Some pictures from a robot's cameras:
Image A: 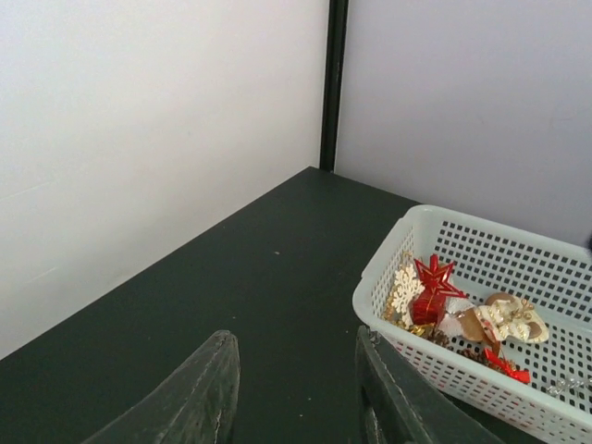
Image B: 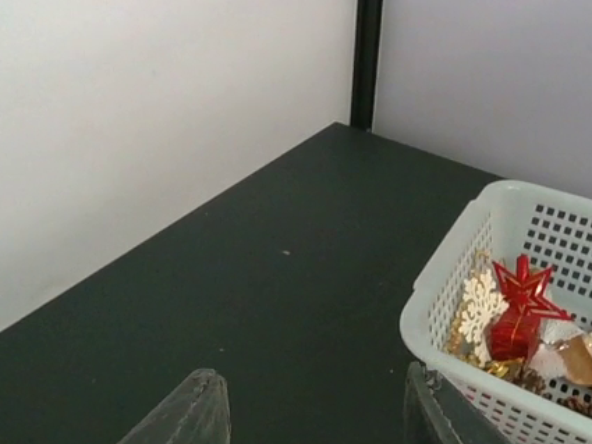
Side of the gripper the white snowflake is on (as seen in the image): right
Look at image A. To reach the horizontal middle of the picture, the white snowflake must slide left.
